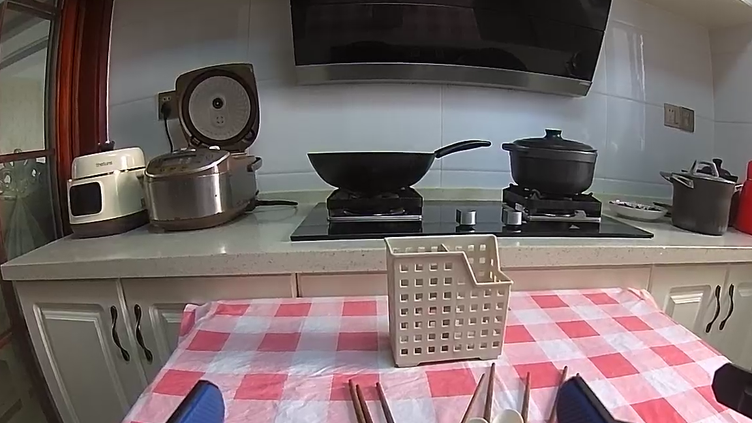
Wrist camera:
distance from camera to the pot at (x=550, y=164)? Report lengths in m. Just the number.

0.886

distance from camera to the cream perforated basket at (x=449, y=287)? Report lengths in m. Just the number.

0.470

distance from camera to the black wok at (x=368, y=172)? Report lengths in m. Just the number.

0.867

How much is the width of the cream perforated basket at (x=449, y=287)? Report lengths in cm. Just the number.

14.8

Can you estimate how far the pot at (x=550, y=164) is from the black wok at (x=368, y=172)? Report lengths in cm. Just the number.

43.0

